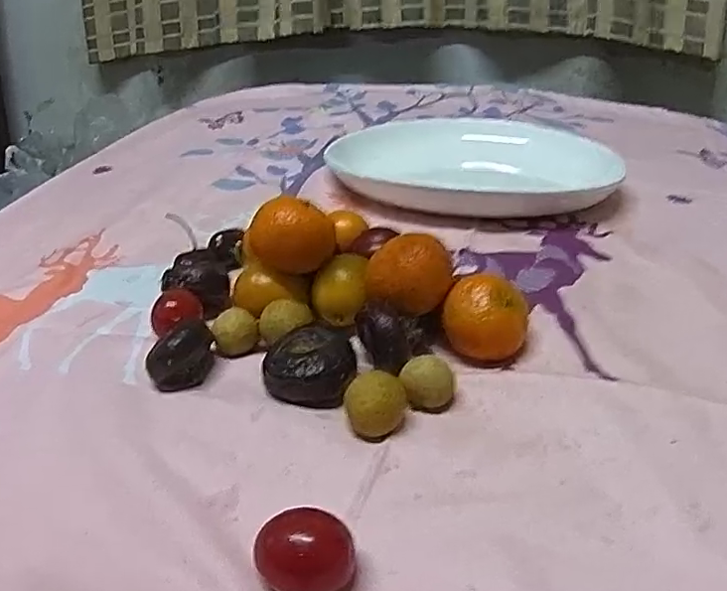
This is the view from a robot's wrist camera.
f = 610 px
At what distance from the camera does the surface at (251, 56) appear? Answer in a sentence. The camera is 1.375m from the surface at (251, 56).
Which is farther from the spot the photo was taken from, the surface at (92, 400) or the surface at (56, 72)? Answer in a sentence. I think the surface at (56, 72).
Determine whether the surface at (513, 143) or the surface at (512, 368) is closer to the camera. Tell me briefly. Should be the surface at (512, 368).
